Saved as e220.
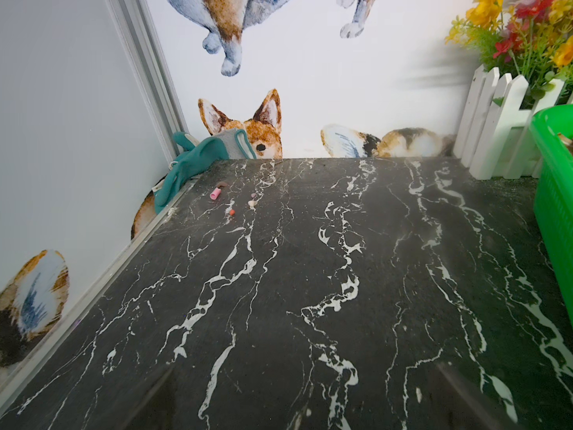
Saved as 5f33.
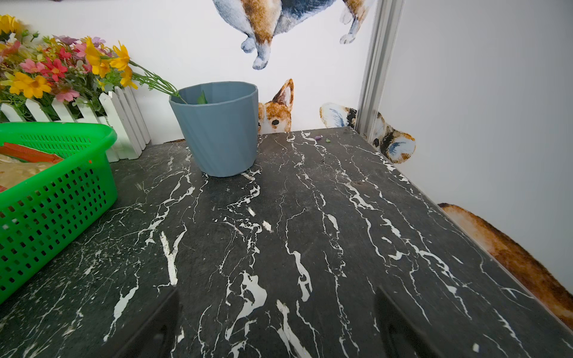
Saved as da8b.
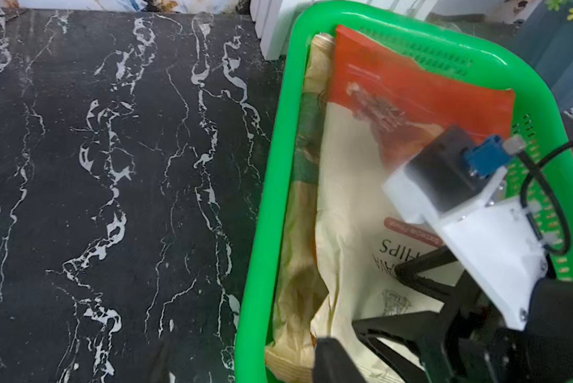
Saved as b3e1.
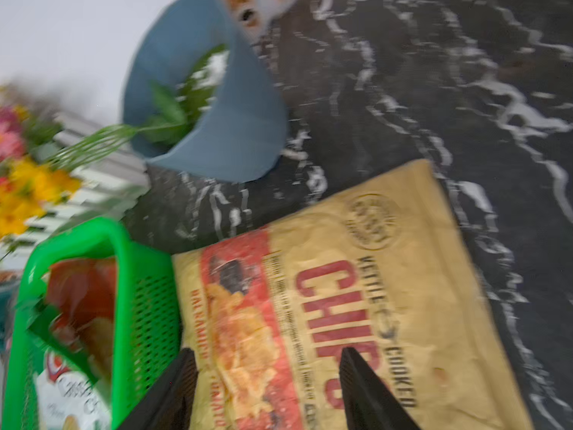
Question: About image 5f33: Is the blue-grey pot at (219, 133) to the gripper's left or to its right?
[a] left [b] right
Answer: a

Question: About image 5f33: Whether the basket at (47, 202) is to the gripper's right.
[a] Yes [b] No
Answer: b

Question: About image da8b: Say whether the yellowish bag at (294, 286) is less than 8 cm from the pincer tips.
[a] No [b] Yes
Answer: a

